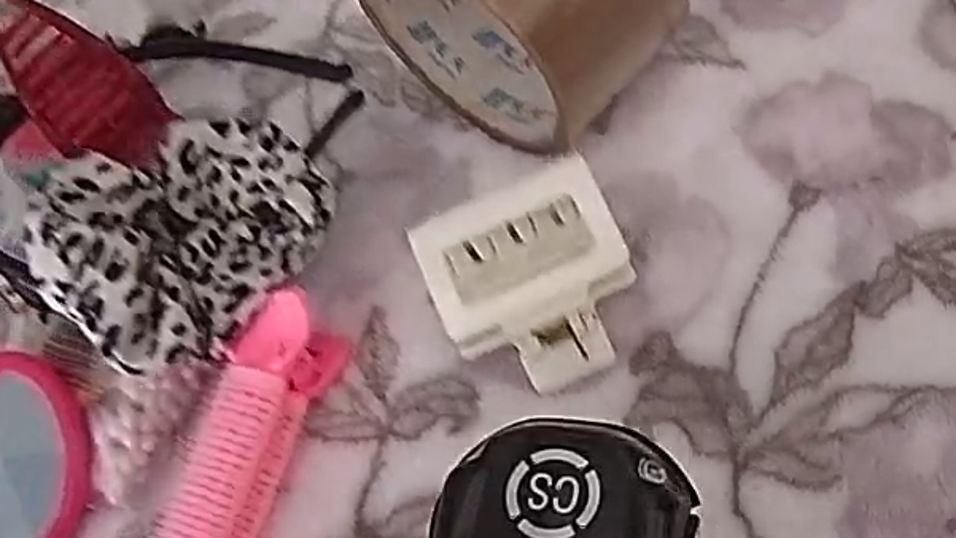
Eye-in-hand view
Input: Toward the black-and-white spotted fabric scrunchie: must the white clip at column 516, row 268 shift left or right in the frame?
Output: Left.
Input: Is the white clip skinnier than 2 centimetres? True or false?
Output: False.
